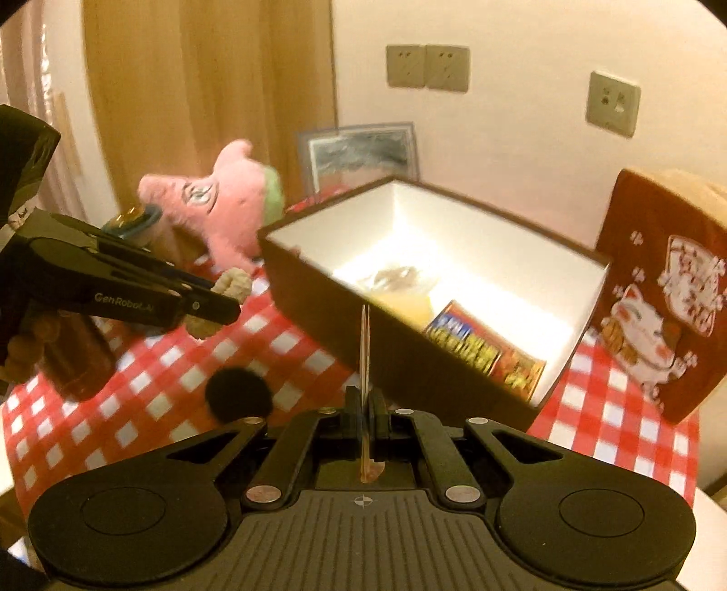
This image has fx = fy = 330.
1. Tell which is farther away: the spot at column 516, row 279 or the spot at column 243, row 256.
The spot at column 243, row 256
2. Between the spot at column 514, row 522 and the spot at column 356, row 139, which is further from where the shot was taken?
The spot at column 356, row 139
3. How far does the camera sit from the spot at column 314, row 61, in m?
0.549 metres
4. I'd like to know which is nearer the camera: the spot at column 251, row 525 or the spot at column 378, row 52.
The spot at column 251, row 525
